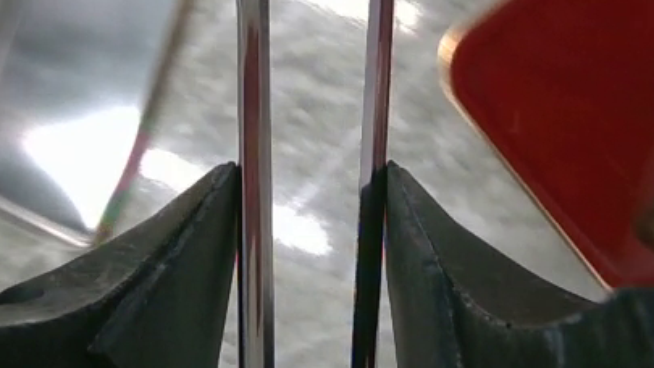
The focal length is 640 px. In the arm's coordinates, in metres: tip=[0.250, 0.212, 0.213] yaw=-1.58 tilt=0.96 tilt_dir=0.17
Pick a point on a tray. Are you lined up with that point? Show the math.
Tray: pixel (611, 92)
Spot straight below the gripper: (419, 160)
Error right in the image ≈ 0.097 m
Error up in the image ≈ 0.035 m
Image right, in the arm's axes = (cos(yaw), sin(yaw)) = (cos(-1.58), sin(-1.58)) = (-0.009, -1.000)
Image up, in the arm's axes = (-sin(yaw), cos(yaw)) = (1.000, -0.009)
Move = error right * image right + error up * image up = 0.097 * (-0.009, -1.000) + 0.035 * (1.000, -0.009) = (0.034, -0.097) m
New position = tip + move = (0.250, 0.212) + (0.034, -0.097) = (0.284, 0.115) m
Distance to move = sqrt(0.034^2 + (-0.097)^2) = 0.103 m
Lined up (within 0.02 m)? 0.103 >= 0.02, so no
